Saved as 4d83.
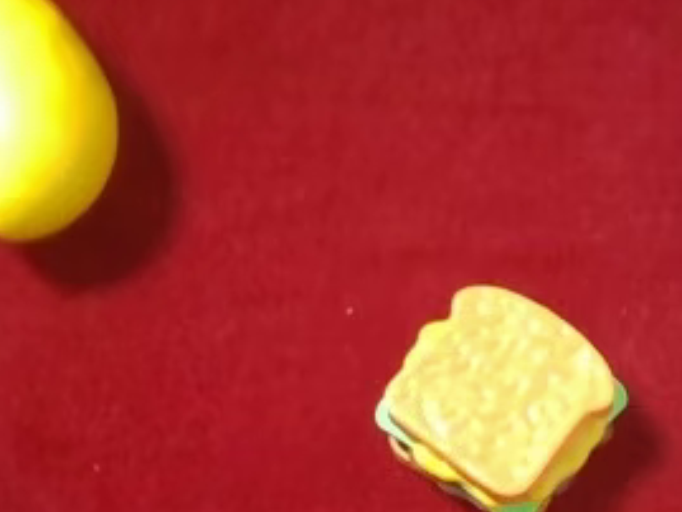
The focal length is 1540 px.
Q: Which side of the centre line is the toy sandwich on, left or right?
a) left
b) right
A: b
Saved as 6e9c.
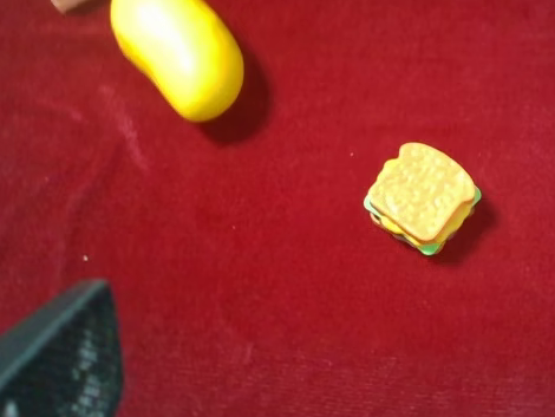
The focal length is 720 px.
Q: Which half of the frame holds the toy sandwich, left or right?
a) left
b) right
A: b
